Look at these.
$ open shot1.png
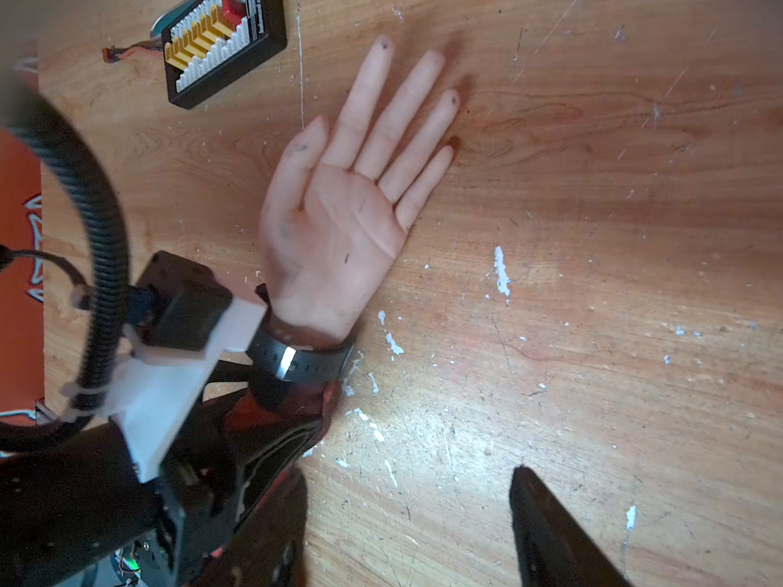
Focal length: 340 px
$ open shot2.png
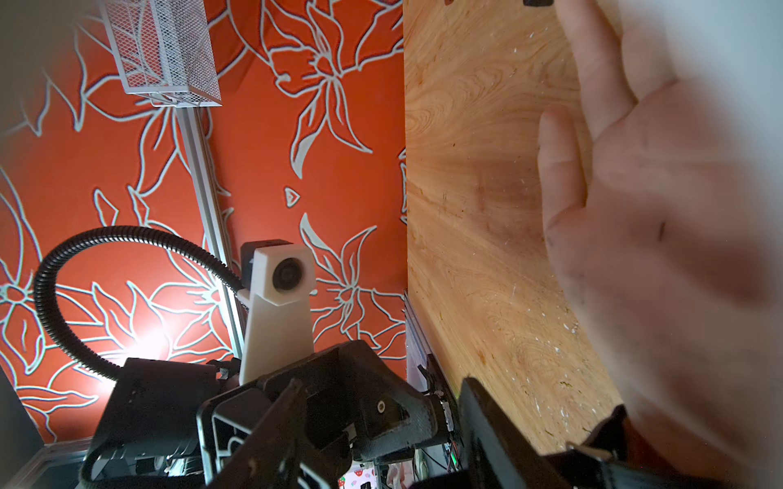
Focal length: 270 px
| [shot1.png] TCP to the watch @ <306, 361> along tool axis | 12.1cm |
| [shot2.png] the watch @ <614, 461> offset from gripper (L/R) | 6.6cm to the right |
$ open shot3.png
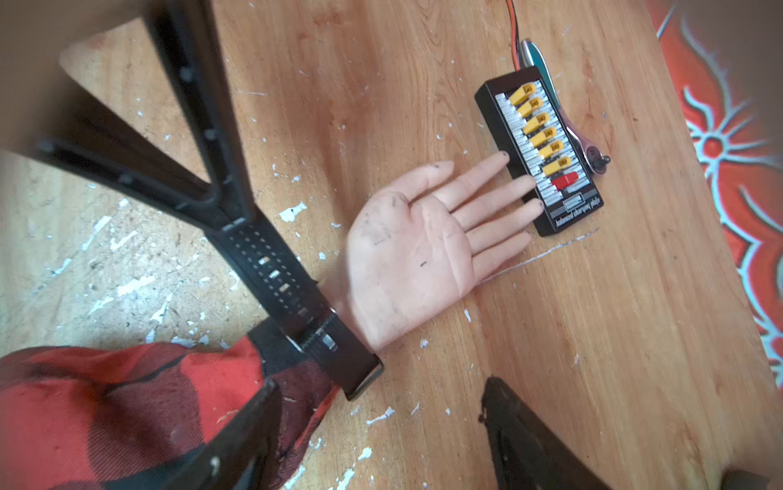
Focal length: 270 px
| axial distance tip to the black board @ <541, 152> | 19.6cm |
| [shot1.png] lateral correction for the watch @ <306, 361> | Left |
